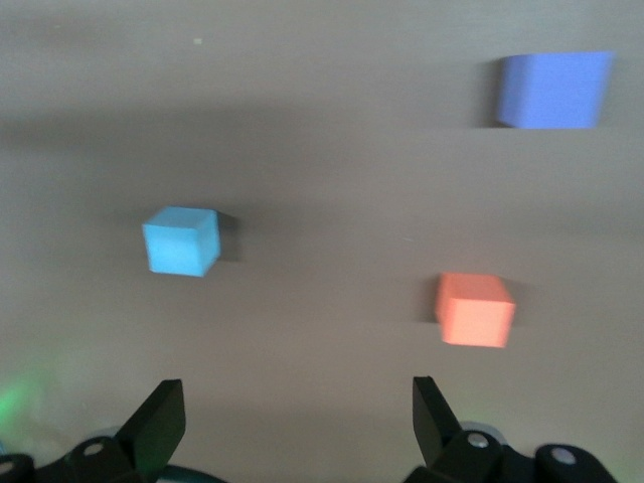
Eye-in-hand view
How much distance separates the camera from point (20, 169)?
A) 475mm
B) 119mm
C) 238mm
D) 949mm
A
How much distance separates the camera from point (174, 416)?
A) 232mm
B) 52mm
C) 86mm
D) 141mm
D
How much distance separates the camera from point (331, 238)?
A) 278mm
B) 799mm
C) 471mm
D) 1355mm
C
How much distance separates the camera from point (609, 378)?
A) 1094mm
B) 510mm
B
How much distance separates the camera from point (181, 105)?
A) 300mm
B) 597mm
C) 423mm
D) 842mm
C
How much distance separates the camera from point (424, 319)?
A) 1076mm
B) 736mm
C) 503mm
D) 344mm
C
